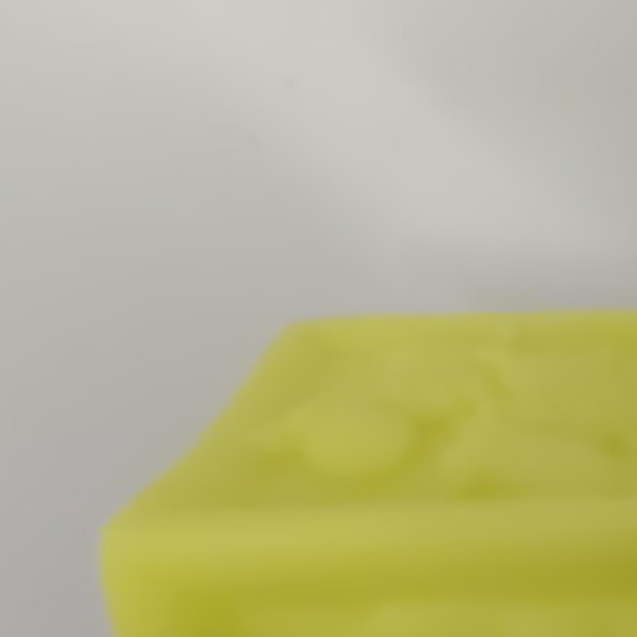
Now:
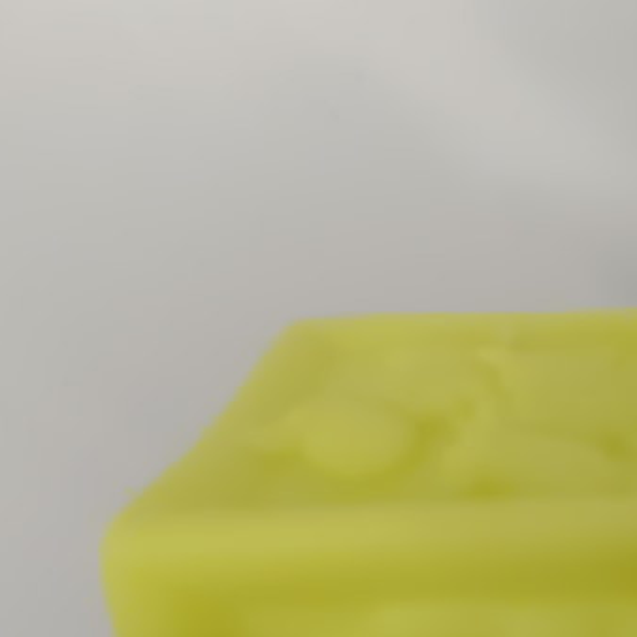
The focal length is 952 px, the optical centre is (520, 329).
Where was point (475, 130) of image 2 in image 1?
[460, 162]
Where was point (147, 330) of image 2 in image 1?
[2, 440]
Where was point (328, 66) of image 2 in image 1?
[247, 71]
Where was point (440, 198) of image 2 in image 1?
[409, 257]
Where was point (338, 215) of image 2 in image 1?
[266, 281]
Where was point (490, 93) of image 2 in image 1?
[481, 109]
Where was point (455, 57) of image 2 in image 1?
[429, 57]
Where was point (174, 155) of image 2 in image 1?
[29, 198]
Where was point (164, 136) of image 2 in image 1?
[14, 171]
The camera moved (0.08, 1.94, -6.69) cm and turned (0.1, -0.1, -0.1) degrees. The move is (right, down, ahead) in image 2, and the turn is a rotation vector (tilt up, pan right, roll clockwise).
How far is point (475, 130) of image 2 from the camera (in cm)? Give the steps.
In image 1: (460, 162)
Lens distortion: small
With the camera's turn undone = (460, 162) rotated by (-0.1, 0.1, 0.1) degrees = (462, 164)
Disparity in y = 164 − 130 = 34 px
Pixels from centre = 164 − 329 = -165 px
Depth = (focal length × move down − pixels from centre × move ahead) ÷ disparity = (952 × 1.94 − (-165) × (-6.69)) ÷ 34 = (1846.88 − 1103.85) ÷ 34 = 743.03 ÷ 34 = 21.9 cm
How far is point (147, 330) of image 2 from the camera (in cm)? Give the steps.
In image 1: (2, 440)
Lens distortion: small
With the camera's turn undone = (2, 440) rotated by (-0.1, 0.1, 0.1) degrees = (4, 441)
Disparity in x = 4 − 147 = -143 px
Pixels from centre = 4 − 520 = -516 px
Depth = (focal length × move right − pixels from centre × move ahead) ÷ disparity = (952 × 0.08 − (-516) × (-6.69)) ÷ (-143) = (76.16 − 3452.04) ÷ (-143) = -3375.88 ÷ (-143) = 23.6 cm
